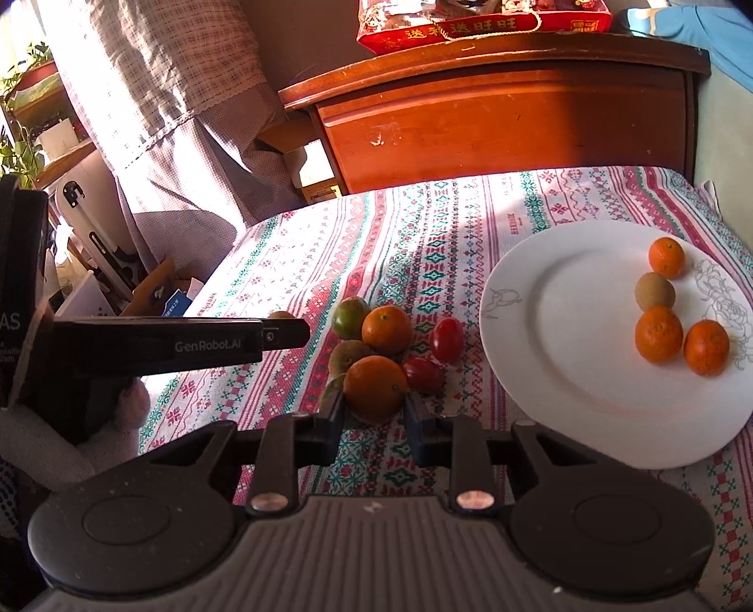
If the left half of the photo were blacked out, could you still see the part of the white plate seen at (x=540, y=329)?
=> yes
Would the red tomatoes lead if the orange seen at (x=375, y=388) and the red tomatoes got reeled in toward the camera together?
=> no
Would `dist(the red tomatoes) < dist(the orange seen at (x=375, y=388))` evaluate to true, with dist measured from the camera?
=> no
